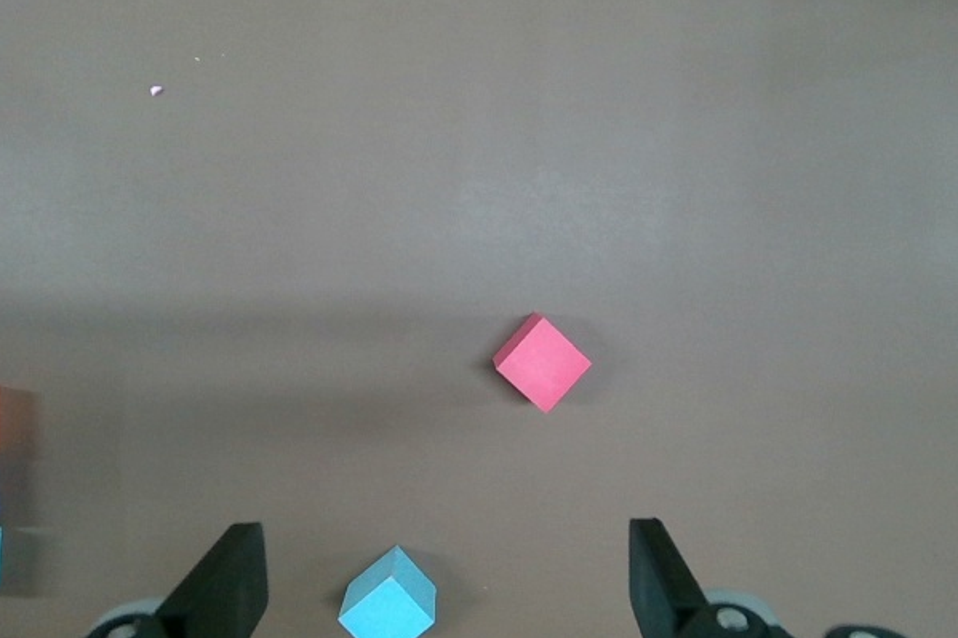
Tell me how to nudge the arm so it's aiming right at the light blue block at <387, 611>. Measure in mm.
Answer:
Left 75 millimeters / down 251 millimeters.
Estimate the straight-line distance from the gripper tips to the pale pink block at <541, 363>. Measure in mm.
Answer:
Roughly 368 millimeters.
Moving forward 500 millimeters along where it's aimed, does the hand stay short of the light blue block at <387, 611>? Return a boolean.
Answer:
False
